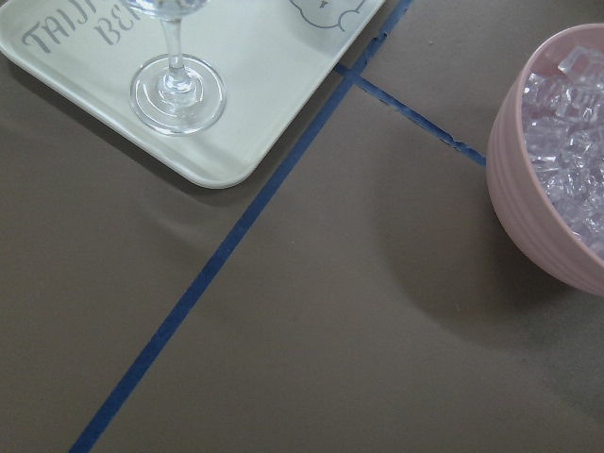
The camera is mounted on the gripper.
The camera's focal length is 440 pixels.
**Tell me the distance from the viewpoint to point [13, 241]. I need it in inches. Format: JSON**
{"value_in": 11.1}

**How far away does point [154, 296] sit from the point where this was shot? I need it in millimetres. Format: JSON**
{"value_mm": 288}

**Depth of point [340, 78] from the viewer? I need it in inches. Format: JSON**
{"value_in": 14.5}

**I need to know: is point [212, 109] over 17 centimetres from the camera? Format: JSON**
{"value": true}

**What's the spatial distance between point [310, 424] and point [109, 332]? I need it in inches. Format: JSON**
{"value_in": 5.5}

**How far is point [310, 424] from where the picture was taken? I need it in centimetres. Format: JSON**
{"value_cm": 28.0}

